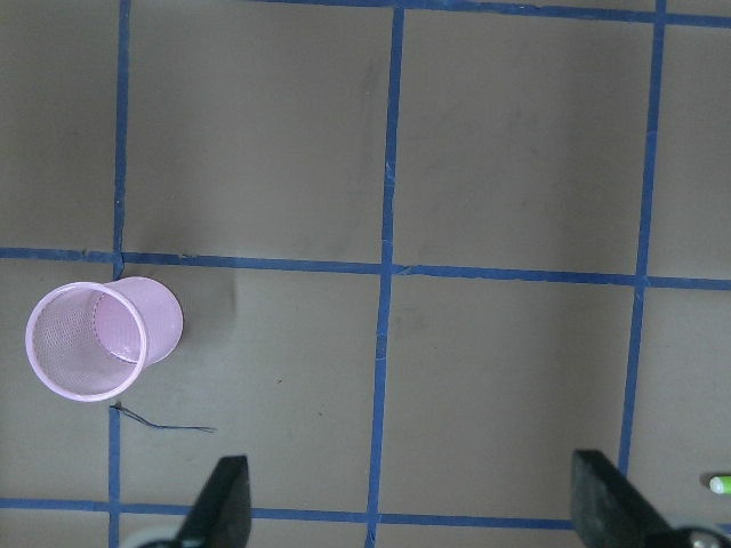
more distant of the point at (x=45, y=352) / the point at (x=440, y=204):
The point at (x=440, y=204)
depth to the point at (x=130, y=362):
47.4 cm
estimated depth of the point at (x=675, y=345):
50.8 cm
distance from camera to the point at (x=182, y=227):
49.0 cm
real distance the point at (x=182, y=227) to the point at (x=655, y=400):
48.1 cm
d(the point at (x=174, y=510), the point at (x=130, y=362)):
15.7 cm
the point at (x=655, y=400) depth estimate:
51.1 cm
